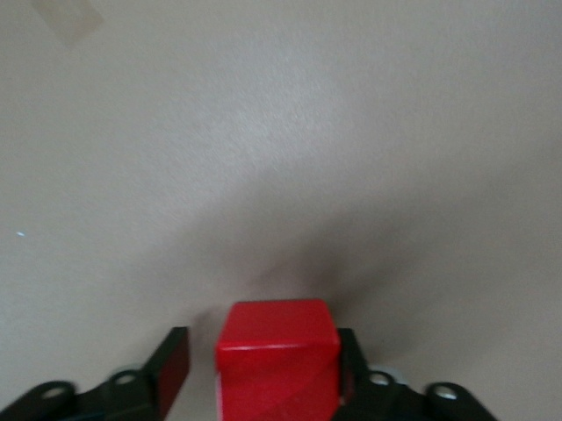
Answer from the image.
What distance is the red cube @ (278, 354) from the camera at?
12.6cm or so.
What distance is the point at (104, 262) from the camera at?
16.8cm or so.
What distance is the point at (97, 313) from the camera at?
17.0cm or so.
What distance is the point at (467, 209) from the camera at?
17.0cm or so.
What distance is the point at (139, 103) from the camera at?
16.3cm or so.
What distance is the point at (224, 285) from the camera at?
17.0cm or so.
